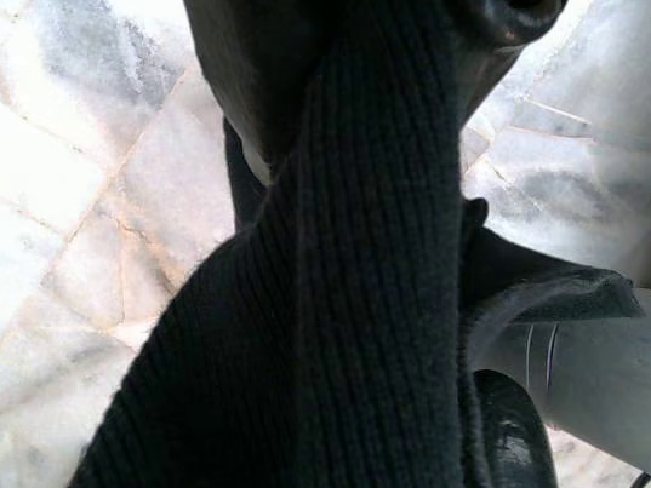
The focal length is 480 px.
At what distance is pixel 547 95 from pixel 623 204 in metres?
0.248

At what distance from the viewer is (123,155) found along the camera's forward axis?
76.6cm

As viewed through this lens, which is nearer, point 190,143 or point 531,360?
point 531,360

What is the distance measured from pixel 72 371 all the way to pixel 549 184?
0.912 m

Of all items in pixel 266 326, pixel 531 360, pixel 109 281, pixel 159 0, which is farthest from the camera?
pixel 109 281

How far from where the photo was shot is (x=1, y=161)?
0.751 meters

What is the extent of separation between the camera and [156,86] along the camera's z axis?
741mm

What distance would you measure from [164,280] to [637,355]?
74.9 centimetres

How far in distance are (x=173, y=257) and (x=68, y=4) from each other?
0.422 meters

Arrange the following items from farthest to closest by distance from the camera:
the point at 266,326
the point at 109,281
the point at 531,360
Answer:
the point at 109,281 → the point at 531,360 → the point at 266,326

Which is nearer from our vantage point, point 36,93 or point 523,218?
point 36,93

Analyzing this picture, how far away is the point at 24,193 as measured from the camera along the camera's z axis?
76.8cm

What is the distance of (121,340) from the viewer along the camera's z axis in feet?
2.822

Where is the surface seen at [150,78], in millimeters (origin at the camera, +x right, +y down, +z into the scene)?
(-272, -259, 736)

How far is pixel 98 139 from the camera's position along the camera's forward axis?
2.478ft

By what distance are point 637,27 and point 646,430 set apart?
0.794m

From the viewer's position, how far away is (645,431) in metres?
0.211

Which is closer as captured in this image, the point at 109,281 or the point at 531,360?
the point at 531,360

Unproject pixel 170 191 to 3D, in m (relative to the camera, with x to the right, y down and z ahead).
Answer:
(-0.259, -0.086, 0.793)

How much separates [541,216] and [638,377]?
692 millimetres

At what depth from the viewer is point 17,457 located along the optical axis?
0.914 meters

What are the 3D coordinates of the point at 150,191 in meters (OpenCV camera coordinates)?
(-0.290, -0.086, 0.789)

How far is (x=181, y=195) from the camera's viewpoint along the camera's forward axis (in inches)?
31.39
